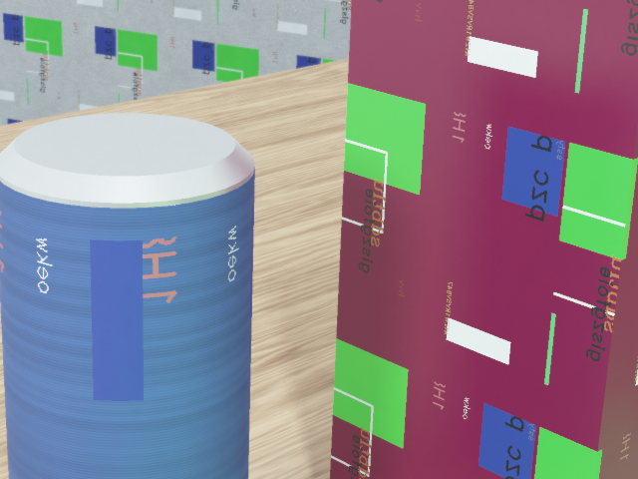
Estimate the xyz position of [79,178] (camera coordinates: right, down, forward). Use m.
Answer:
(-0.046, -0.012, 0.262)

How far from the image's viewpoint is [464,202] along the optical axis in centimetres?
32.8

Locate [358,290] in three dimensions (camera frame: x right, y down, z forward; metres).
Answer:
(0.010, 0.013, 0.360)

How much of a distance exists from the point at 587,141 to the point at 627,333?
46mm

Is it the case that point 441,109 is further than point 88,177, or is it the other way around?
point 441,109

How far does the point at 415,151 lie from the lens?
335 mm

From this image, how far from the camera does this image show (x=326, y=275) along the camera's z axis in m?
0.58

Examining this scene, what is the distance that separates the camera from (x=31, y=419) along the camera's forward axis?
0.28m

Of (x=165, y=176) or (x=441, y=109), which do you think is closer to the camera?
(x=165, y=176)

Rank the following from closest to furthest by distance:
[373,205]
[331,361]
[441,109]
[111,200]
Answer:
[111,200]
[441,109]
[373,205]
[331,361]

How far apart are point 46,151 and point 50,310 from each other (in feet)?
0.10

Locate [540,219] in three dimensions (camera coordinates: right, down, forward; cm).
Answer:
(5.0, -0.5, 31.3)

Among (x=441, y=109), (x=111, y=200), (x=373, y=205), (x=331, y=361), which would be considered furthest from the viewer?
(x=331, y=361)

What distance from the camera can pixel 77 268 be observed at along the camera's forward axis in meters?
0.27

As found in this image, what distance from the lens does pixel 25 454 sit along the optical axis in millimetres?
288

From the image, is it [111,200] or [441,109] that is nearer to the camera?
[111,200]

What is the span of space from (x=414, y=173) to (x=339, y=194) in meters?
0.34

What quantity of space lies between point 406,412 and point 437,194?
6.1 cm

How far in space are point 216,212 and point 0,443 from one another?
0.644 ft

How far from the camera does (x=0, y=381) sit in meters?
0.47

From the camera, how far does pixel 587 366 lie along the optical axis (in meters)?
0.31

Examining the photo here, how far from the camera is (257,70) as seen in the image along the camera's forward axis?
9.620ft

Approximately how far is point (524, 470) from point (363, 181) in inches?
3.23
